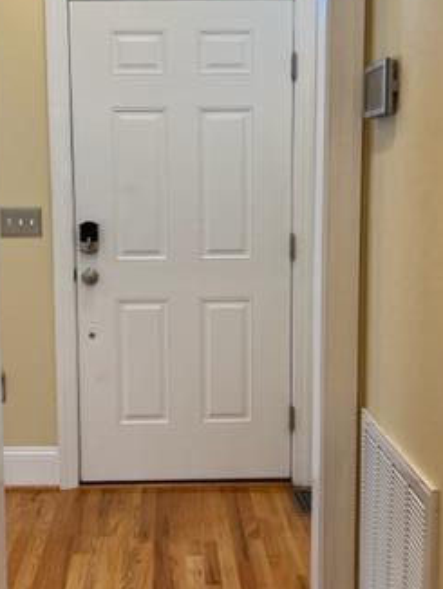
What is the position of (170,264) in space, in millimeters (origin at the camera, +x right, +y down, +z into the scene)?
(-212, -124, 3202)

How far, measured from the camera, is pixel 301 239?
3207mm

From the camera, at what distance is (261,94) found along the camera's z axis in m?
3.13

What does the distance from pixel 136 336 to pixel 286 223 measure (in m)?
0.78

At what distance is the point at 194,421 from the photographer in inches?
130

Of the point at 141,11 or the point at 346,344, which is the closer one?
the point at 346,344

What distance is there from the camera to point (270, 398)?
330cm

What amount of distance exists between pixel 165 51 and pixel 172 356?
1249 mm

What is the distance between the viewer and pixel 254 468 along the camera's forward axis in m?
3.34

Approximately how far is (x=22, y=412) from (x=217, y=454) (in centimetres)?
85

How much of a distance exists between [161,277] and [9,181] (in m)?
0.74

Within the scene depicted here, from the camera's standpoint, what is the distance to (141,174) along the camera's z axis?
314 cm

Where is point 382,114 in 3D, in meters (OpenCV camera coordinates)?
(0.34, -0.39, 1.69)

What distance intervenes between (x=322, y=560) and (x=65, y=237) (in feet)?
5.67

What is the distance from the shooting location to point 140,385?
3257 millimetres

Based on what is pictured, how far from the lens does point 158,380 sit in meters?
3.27

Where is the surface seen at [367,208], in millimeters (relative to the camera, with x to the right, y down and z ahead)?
(347, -205, 1864)

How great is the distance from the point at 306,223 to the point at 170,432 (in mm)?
1053

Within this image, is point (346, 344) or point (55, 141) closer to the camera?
point (346, 344)

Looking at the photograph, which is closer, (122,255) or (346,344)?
(346,344)

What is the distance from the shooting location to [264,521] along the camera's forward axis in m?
3.01
